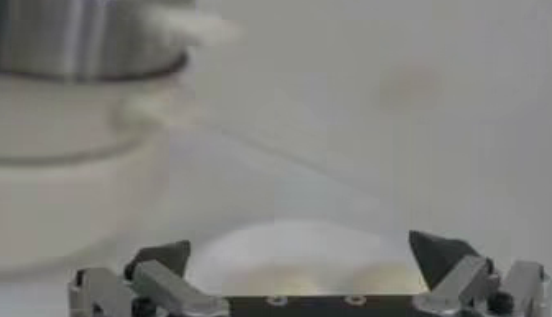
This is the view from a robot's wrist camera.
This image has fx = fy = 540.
- range to point (409, 201): 28.0 inches
- measured depth of point (334, 220): 24.9 inches
- depth reading for point (503, 178): 26.6 inches
- 3D dist point (478, 87) to point (334, 220): 9.4 inches
- depth to point (345, 99): 27.2 inches
